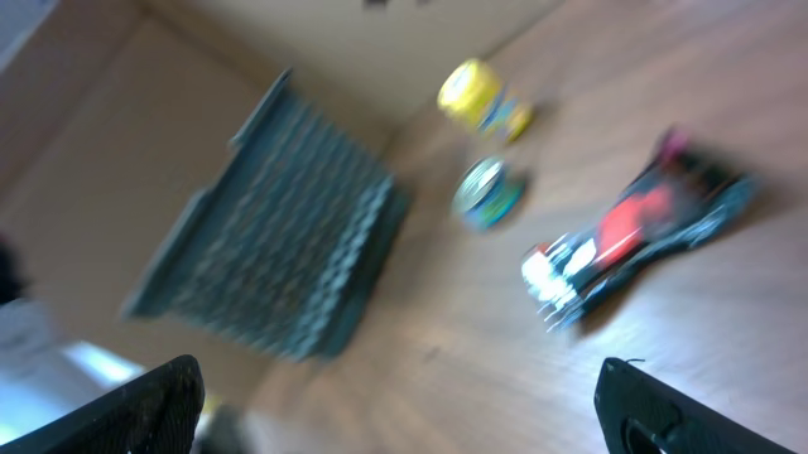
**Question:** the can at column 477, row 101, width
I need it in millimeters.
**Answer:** roughly 63 millimeters

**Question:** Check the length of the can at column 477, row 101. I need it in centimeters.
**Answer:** Best guess, 10.8 centimeters.

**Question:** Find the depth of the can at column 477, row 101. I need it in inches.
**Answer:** The depth is 18.6 inches.

